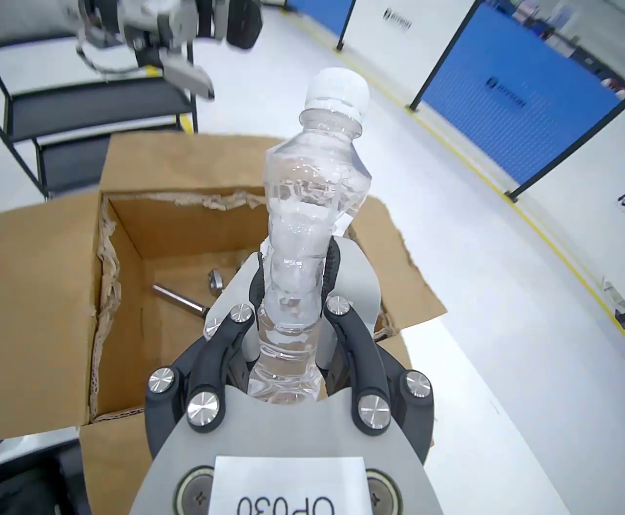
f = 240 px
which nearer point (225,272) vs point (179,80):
Point (179,80)
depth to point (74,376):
7 inches
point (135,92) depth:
43 inches
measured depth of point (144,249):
14 inches
